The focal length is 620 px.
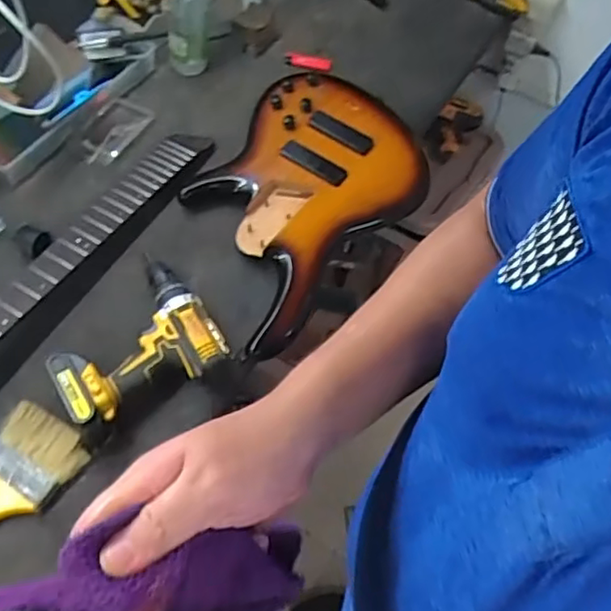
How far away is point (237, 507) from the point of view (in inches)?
13.16

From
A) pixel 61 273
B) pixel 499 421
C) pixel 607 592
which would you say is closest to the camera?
pixel 607 592

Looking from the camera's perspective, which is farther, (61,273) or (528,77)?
(528,77)

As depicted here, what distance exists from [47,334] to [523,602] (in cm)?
70.3

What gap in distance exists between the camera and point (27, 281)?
80.4 cm

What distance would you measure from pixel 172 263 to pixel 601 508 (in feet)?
2.366

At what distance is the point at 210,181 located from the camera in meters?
0.921

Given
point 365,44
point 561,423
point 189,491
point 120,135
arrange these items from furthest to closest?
point 365,44
point 120,135
point 189,491
point 561,423

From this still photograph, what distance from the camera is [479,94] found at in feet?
5.045

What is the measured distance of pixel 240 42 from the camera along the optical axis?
43.27 inches

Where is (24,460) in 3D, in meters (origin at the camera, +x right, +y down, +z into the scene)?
(-0.328, 0.180, 0.716)

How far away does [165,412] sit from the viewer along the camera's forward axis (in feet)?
2.552

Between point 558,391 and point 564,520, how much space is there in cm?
5.0

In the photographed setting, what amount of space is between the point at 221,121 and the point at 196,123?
0.042 metres

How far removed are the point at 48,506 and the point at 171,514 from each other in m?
0.470

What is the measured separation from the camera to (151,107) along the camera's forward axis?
1029 mm

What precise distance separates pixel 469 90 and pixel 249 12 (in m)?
0.658

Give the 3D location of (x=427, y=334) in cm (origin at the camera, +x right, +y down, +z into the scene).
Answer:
(8.6, 2.0, 43.7)

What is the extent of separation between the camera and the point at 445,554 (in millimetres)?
325

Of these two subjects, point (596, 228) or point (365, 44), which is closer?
point (596, 228)

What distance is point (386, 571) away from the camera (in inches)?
15.13

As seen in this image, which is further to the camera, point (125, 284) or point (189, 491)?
point (125, 284)

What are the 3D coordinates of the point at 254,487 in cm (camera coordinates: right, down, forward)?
(-2.8, 9.9, 33.7)
